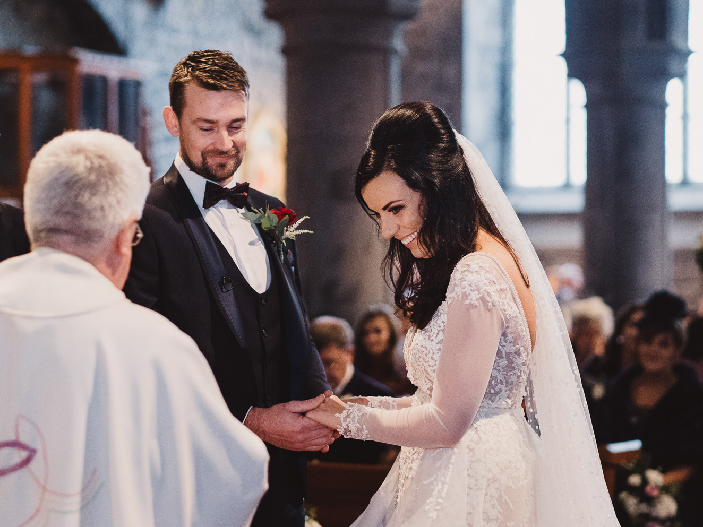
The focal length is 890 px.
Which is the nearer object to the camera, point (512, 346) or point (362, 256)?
point (512, 346)

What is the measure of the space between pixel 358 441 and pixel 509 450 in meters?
2.45

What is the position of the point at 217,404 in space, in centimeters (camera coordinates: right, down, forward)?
(-25, 27, 168)

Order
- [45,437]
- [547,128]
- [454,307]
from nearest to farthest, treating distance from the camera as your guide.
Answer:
[45,437] < [454,307] < [547,128]

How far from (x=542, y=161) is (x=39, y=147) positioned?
34.7ft

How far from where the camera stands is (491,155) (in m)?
17.0

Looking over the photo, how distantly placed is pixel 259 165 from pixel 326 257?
22.0 ft

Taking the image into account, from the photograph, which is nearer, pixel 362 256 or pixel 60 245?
pixel 60 245

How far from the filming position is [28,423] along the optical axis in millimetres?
1577

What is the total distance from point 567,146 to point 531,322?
15119 millimetres

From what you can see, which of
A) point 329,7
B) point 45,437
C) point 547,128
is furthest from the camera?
point 547,128

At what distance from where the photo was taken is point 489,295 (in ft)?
7.68

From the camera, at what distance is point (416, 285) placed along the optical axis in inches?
104

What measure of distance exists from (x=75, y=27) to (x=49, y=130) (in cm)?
147

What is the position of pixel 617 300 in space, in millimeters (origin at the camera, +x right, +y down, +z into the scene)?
(2635, 369, 8828)

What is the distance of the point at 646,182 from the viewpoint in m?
8.64

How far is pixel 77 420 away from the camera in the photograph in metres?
1.57

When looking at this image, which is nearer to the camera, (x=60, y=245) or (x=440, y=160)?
(x=60, y=245)

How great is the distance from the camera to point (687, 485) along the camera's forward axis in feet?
16.3

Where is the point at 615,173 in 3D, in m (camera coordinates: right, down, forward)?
(2.56, -0.87, 8.64)

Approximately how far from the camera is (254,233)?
8.93 feet

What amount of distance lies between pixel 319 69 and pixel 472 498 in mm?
4255

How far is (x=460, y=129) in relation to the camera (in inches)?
633
